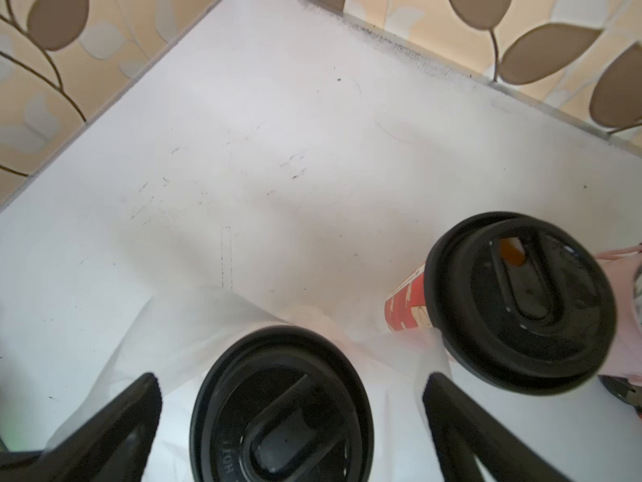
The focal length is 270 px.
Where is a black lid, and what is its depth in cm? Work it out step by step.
Pixel: (520, 302)
Edge pixels: (488, 380), (549, 223)
Apparent size = √((549 − 488)² + (380 − 223)²) = 168 px
True size ≈ 8.2 cm
Distance = focal length × true size ÷ apparent size = 270 × 8.2 ÷ 168 = 13.2 cm
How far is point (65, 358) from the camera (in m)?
0.314
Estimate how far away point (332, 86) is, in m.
0.412
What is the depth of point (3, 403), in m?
0.303
